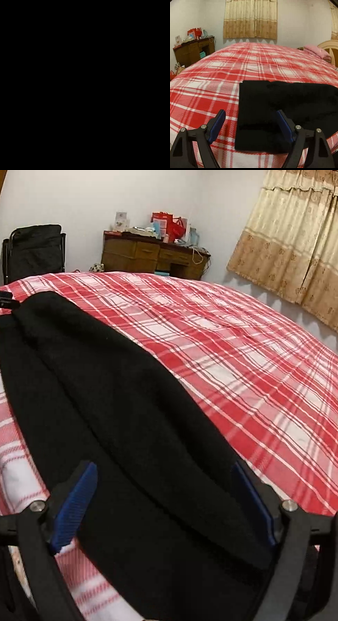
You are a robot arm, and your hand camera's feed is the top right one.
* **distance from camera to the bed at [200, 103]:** 14.1 cm.
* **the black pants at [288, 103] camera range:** 14.4 cm.
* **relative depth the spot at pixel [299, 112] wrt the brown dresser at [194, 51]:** -107.7 cm.
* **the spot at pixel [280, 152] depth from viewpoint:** 8.7 cm.
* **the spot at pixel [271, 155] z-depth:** 8.7 cm.
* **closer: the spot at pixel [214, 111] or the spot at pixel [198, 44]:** The spot at pixel [214, 111].
